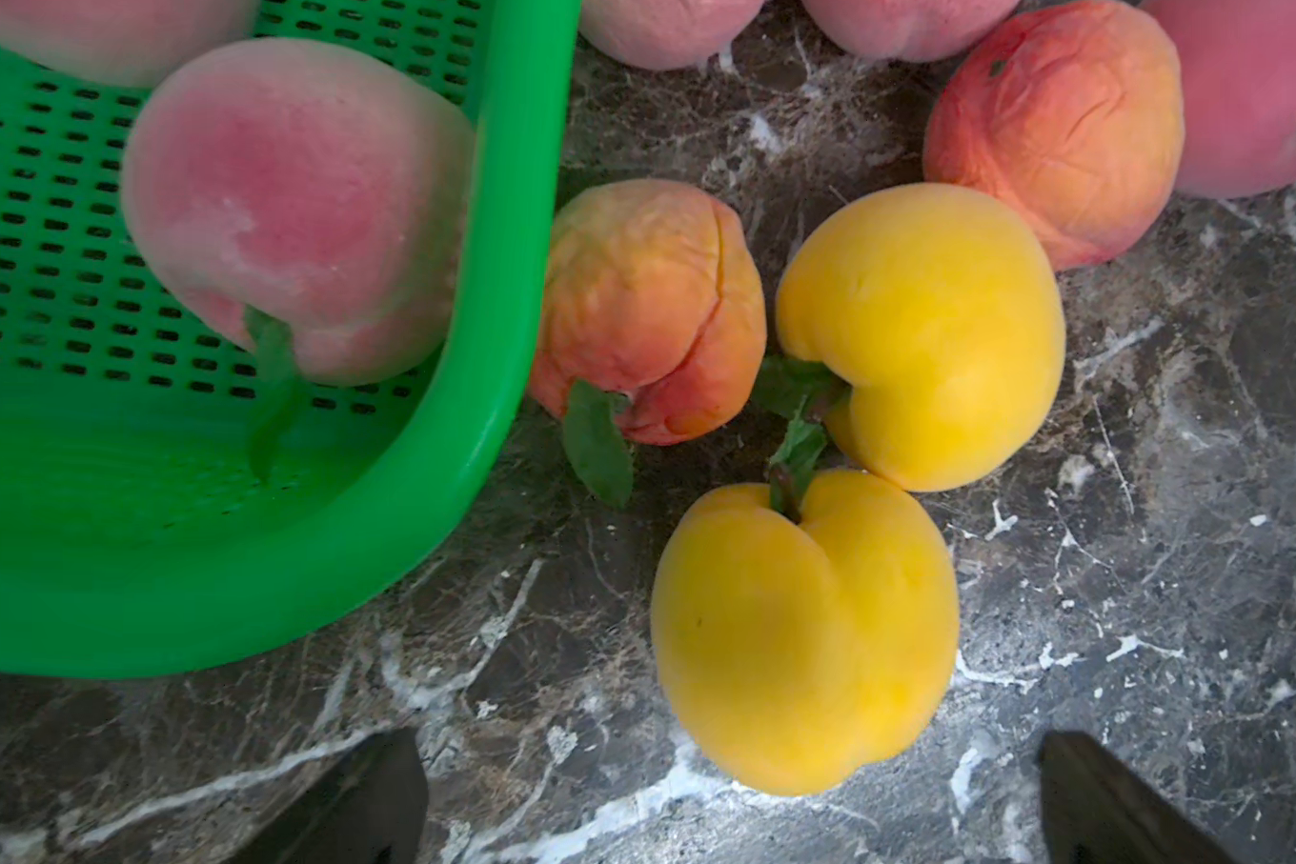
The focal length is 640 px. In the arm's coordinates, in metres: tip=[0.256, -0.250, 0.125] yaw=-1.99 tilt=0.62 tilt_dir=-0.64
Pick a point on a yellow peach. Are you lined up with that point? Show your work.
Yellow peach: at (802, 631)
Spot straight below the gripper: (692, 668)
Error right in the image: about 0.025 m
Error up in the image: about 0.009 m
Image right, in the arm's axes = (cos(yaw), sin(yaw)) = (cos(-1.99), sin(-1.99)) = (-0.407, -0.913)
Image up, in the arm's axes = (-sin(yaw), cos(yaw)) = (0.913, -0.407)
Move = error right * image right + error up * image up = 0.025 * (-0.407, -0.913) + 0.009 * (0.913, -0.407) = (-0.002, -0.026) m
Target = tip + move = (0.256, -0.250) + (-0.002, -0.026) = (0.254, -0.276) m
Distance to move = sqrt((-0.002)^2 + (-0.026)^2) = 0.026 m
Lined up (within 0.02 m)? 0.026 >= 0.02, so no
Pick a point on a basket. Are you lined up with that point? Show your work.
Basket: at (114, 602)
Spot straight below the gripper: (692, 668)
Error right in the image: about -0.099 m
Error up in the image: about 0.021 m
Image right, in the arm's axes = (cos(yaw), sin(yaw)) = (cos(-1.99), sin(-1.99)) = (-0.407, -0.913)
Image up, in the arm's axes = (-sin(yaw), cos(yaw)) = (0.913, -0.407)
Move = error right * image right + error up * image up = -0.099 * (-0.407, -0.913) + 0.021 * (0.913, -0.407) = (0.059, 0.082) m
Target = tip + move = (0.256, -0.250) + (0.059, 0.082) = (0.315, -0.168) m
Distance to move = sqrt(0.059^2 + 0.082^2) = 0.101 m
Lined up (within 0.02 m)? 0.101 >= 0.02, so no
